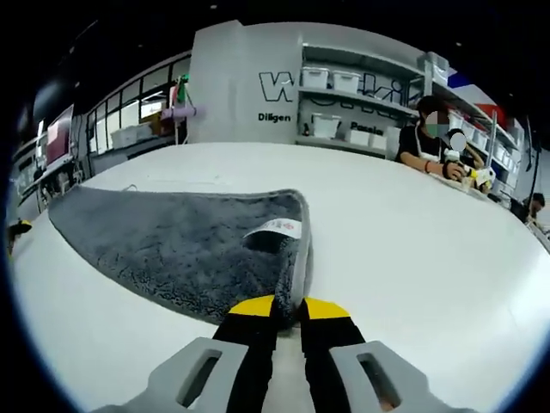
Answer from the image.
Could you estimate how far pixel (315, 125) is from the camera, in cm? 186.4cm
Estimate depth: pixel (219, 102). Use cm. 213.3cm
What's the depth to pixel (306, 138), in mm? 1862mm
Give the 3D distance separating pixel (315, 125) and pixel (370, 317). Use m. 2.082m
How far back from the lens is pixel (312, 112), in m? 2.162m
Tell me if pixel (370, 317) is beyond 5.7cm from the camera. Yes
